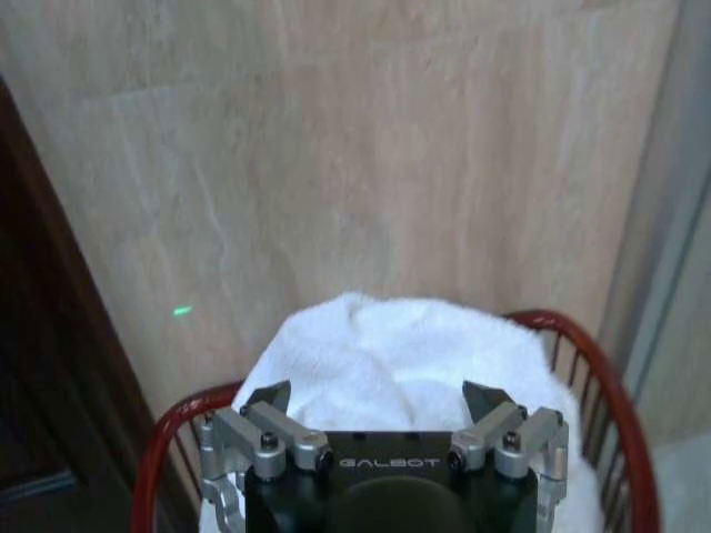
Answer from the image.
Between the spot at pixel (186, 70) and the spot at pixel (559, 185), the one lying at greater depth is the spot at pixel (559, 185).
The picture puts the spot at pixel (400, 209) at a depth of 30.6 cm.
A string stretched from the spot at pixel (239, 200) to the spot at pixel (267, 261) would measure 4.5 cm.
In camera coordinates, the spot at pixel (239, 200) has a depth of 28.1 cm.
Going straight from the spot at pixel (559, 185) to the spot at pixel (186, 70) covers 31.2 cm.
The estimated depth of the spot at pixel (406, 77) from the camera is 26.7 cm.
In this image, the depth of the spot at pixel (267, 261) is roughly 30.5 cm.
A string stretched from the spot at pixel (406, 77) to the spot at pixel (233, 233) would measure 16.2 cm.
